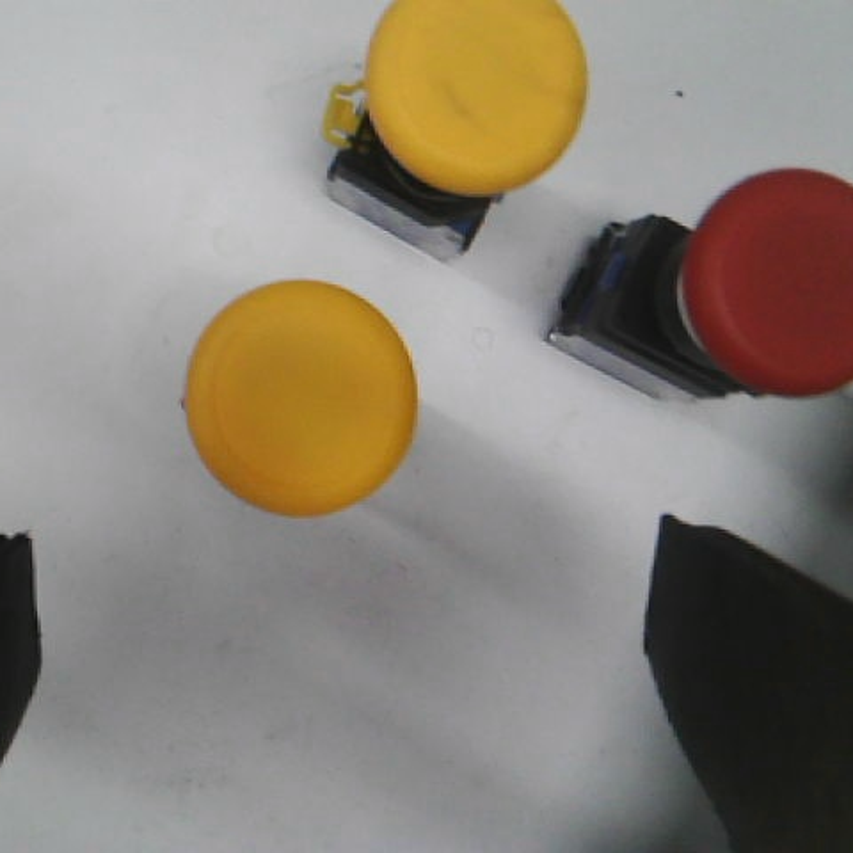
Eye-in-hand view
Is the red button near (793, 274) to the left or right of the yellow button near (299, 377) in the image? right
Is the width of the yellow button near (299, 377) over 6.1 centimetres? no
